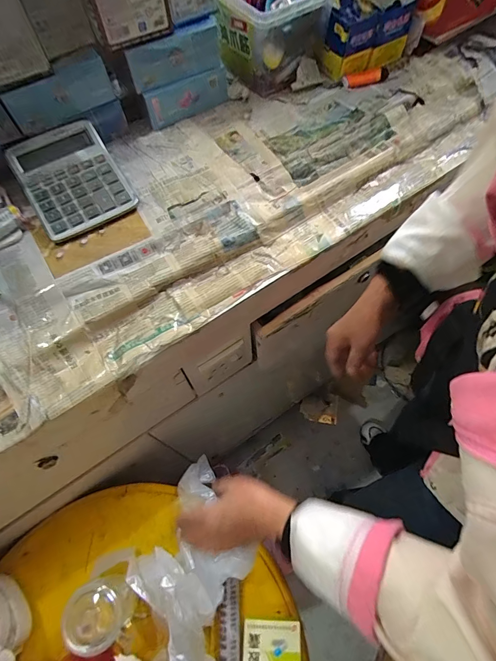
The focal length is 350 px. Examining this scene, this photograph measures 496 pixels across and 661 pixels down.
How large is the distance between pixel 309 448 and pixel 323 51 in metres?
1.13

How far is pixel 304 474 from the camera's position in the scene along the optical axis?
1.23 metres

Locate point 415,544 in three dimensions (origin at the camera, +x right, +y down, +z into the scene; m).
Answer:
(0.161, 0.207, 0.323)

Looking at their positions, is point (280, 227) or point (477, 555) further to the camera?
point (280, 227)

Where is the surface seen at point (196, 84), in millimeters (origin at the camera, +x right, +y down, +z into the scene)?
(-84, -403, 611)

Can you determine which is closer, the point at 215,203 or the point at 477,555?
the point at 477,555

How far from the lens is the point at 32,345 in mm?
447

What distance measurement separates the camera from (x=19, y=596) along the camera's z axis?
0.55 m

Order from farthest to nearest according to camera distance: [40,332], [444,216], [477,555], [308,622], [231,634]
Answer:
[308,622], [231,634], [40,332], [444,216], [477,555]

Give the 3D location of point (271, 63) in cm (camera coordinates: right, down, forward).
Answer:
(4.0, -44.3, 61.6)

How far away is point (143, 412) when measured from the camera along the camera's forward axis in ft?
1.87

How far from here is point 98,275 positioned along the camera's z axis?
48.8 cm

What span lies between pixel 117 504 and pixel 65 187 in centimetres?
54.6

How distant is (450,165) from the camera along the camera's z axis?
597 mm

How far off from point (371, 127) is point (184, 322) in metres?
0.46

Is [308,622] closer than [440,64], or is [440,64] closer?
[440,64]

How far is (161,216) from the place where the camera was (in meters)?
0.52

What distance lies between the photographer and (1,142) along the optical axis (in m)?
0.52

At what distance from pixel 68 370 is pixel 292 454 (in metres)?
1.00

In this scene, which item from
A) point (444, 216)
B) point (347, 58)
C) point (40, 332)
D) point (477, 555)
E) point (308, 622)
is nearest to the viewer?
point (477, 555)

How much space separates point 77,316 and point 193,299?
15.2 centimetres

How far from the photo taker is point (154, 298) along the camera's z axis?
0.49m

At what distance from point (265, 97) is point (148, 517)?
784mm
